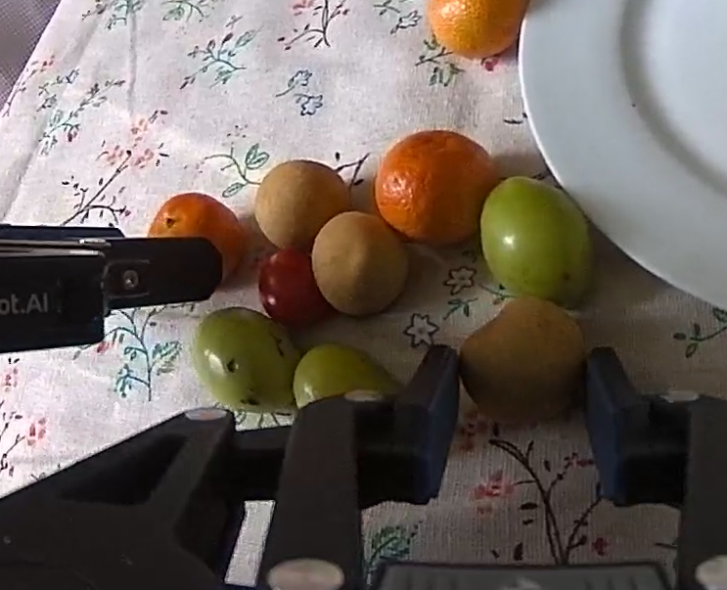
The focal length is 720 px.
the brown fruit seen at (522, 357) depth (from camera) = 5.5 inches
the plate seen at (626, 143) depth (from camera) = 7.1 inches
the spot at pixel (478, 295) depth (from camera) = 7.5 inches
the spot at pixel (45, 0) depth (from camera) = 23.0 inches
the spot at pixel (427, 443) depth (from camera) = 4.1 inches
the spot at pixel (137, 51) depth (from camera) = 13.1 inches
